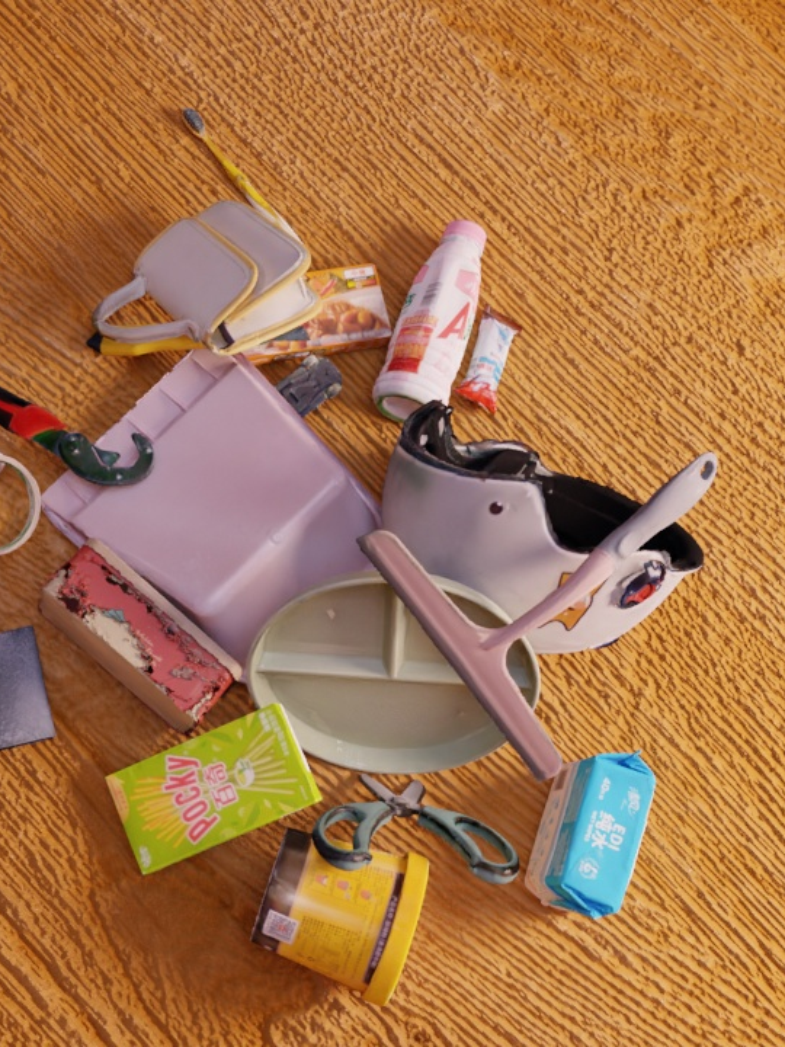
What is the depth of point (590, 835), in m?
1.065
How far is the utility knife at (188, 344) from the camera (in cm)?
116.4
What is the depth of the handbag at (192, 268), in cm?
115.4
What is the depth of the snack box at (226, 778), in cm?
106.8
